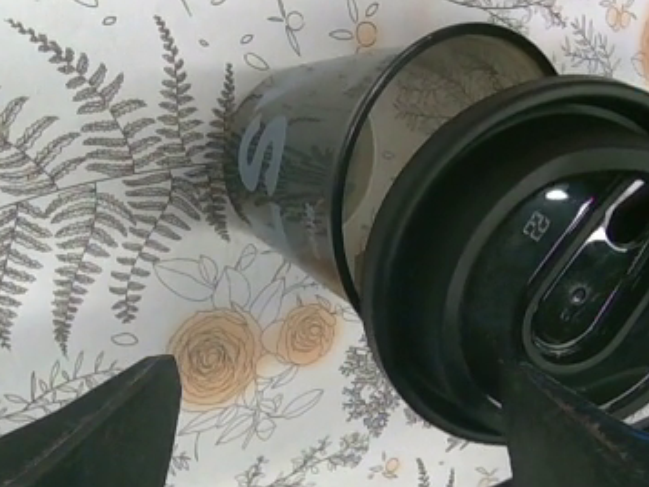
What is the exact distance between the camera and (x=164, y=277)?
0.817 feet

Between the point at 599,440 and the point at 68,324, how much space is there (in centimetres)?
18.5

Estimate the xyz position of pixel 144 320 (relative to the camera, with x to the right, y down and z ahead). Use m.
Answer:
(-0.062, 0.027, 0.248)

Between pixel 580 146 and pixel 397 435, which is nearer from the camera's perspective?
pixel 580 146

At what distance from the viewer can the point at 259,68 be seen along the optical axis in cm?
25.3

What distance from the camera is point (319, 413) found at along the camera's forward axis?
0.301 meters

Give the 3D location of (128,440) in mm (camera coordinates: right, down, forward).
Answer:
(-32, 32, 115)

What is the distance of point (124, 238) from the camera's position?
0.239 metres

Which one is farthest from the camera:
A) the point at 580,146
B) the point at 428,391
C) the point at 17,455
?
the point at 428,391

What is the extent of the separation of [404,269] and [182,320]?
0.130 metres

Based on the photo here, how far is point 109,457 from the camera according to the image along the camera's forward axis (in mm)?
107

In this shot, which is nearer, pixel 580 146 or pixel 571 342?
pixel 580 146

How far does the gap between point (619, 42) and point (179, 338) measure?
0.859ft

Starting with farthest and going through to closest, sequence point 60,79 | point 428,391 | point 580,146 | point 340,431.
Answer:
point 340,431 > point 60,79 > point 428,391 > point 580,146

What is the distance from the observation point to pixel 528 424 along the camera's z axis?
124 mm

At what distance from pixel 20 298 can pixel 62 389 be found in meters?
0.035

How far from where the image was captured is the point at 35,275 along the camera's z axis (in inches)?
8.86

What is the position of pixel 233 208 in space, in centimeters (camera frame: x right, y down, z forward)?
(-3.2, -1.2, 25.8)

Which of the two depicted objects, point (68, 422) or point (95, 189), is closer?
point (68, 422)

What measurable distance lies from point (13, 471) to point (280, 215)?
125 mm

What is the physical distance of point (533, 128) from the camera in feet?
0.473

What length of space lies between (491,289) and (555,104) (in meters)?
0.040

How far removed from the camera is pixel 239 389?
0.276m
